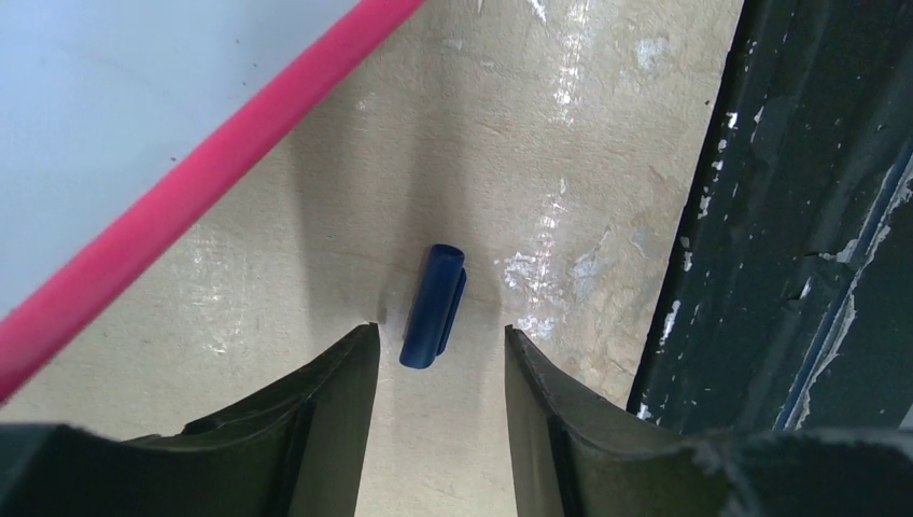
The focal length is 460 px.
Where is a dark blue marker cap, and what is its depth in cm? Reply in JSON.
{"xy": [441, 285], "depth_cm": 14.6}
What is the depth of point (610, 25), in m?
0.128
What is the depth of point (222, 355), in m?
0.157
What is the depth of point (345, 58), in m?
0.063
